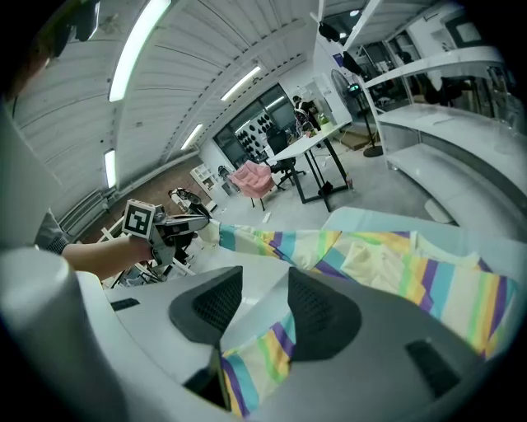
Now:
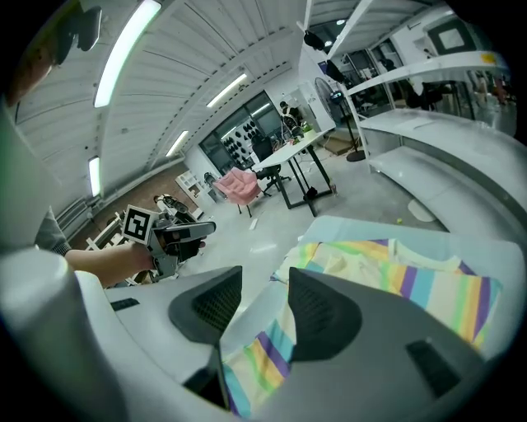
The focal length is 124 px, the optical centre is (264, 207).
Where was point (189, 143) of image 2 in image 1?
[204, 136]
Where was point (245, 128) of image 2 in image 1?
[260, 121]
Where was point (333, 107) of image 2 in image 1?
[349, 100]
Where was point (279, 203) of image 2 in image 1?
[293, 198]
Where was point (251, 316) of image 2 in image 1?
[265, 307]
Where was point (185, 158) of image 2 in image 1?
[200, 152]
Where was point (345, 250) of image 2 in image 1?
[368, 241]
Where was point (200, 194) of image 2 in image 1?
[214, 187]
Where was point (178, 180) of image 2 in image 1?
[192, 173]
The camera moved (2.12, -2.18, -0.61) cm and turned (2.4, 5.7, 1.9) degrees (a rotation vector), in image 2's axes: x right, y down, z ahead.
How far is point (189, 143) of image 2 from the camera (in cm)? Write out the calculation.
In image 1: (204, 136)
Lens distortion: too large to triangulate
Depth by eye ≈ 461.2 cm
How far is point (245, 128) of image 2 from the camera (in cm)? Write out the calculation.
In image 1: (260, 121)
Lens distortion: too large to triangulate
Depth by eye ≈ 437.2 cm
